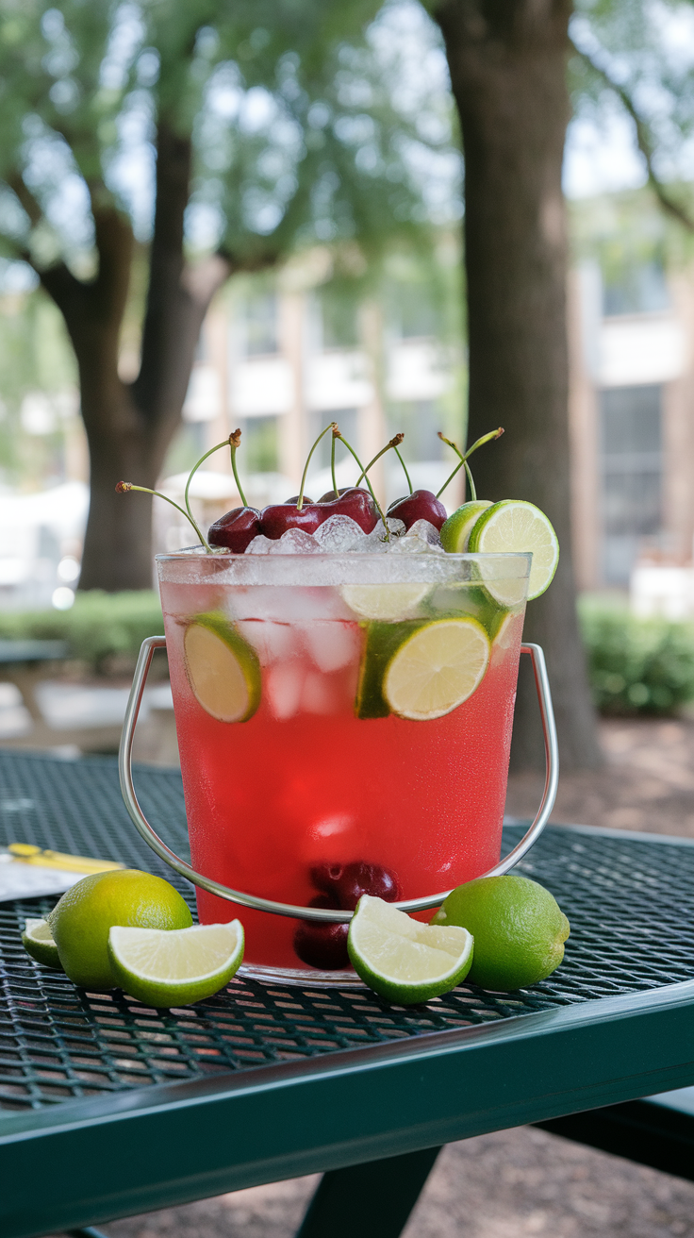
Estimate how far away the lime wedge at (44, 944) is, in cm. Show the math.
Edges: (25, 920), (62, 969)
Actual size ~ 3.4 cm
Apparent size = sqrt((62 - 25)**2 + (969 - 920)**2) = 61 px
Focal length ~ 1150 px
Depth = focal length * actual size / apparent size = 1150 * 3.4 / 61 = 64.1 cm
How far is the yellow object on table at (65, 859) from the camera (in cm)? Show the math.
Edges: (8, 845), (123, 868)
Actual size ~ 9.0 cm
Apparent size = sqrt((123 - 8)**2 + (868 - 845)**2) = 117 px
Depth = focal length * actual size / apparent size = 1150 * 9.0 / 117 = 88.5 cm
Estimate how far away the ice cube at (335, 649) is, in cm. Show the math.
Edges: (305, 644), (360, 644)
Actual size ~ 2.9 cm
Apparent size = 360 - 305 = 55 px
Depth = focal length * actual size / apparent size = 1150 * 2.9 / 55 = 60.6 cm
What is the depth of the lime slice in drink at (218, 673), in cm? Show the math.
Edges: (214, 611), (232, 722)
Actual size ~ 6.2 cm
Apparent size = sqrt((232 - 214)**2 + (722 - 611)**2) = 112 px
Depth = focal length * actual size / apparent size = 1150 * 6.2 / 112 = 63.7 cm
